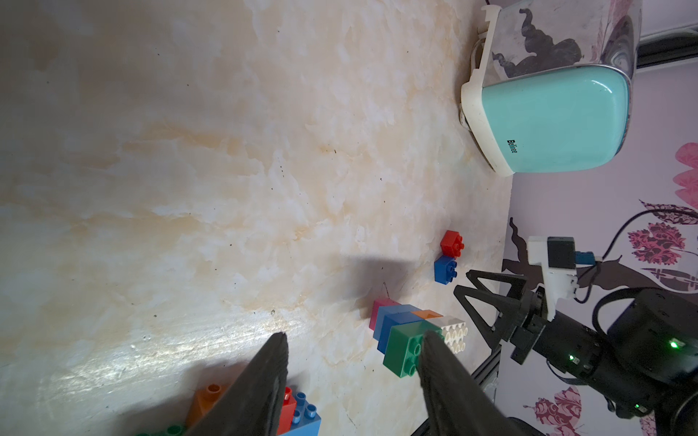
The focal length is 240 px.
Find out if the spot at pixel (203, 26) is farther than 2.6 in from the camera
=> yes
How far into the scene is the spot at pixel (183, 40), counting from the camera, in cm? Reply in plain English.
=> The spot at pixel (183, 40) sits 14.0 cm from the camera.
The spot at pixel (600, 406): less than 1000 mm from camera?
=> yes
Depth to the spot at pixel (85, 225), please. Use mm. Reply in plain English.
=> The spot at pixel (85, 225) has a depth from the camera of 119 mm.
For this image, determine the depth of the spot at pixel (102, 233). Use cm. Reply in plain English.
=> The camera sees the spot at pixel (102, 233) at a depth of 12.4 cm.
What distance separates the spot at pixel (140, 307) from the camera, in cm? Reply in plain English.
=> The spot at pixel (140, 307) sits 13.7 cm from the camera.
